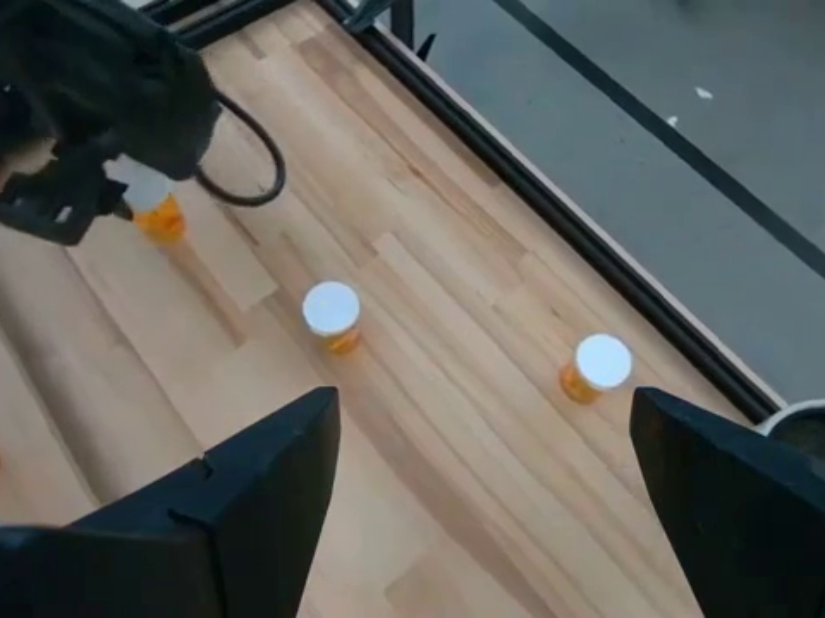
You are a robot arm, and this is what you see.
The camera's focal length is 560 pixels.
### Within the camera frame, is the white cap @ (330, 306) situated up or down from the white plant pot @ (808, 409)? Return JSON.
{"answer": "up"}

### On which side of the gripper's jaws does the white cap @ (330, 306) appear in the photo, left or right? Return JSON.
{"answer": "left"}

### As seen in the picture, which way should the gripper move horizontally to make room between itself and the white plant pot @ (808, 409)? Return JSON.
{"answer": "left"}

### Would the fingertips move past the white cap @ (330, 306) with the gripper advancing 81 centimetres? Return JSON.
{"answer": true}

